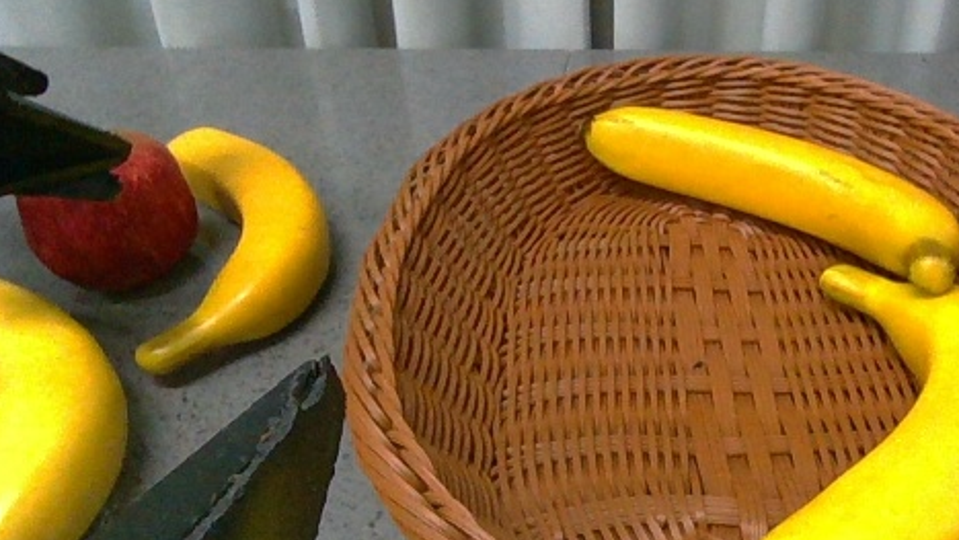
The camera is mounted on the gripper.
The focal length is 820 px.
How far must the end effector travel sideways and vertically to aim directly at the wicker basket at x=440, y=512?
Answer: 1.7 inches left, 3.7 inches down
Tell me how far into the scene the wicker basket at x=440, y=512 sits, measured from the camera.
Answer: about 7.7 inches
